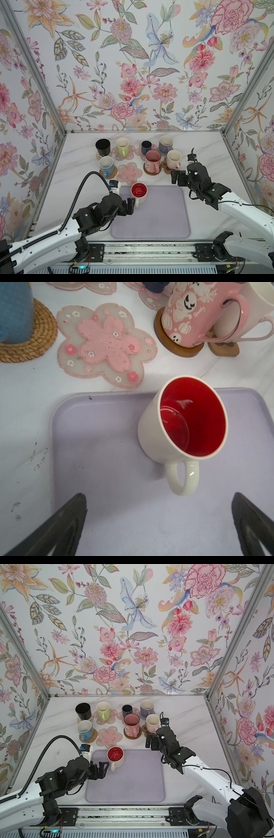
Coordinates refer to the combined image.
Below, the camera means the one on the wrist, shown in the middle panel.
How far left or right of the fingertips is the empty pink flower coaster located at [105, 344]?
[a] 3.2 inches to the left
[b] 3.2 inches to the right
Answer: a
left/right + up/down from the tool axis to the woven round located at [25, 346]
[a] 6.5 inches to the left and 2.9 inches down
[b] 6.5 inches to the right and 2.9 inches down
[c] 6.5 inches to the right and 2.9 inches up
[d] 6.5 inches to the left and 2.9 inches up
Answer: d
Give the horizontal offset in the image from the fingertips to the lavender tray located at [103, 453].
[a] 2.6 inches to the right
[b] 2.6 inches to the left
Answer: b
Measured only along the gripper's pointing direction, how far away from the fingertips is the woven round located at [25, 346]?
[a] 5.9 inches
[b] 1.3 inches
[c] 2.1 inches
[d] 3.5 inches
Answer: a
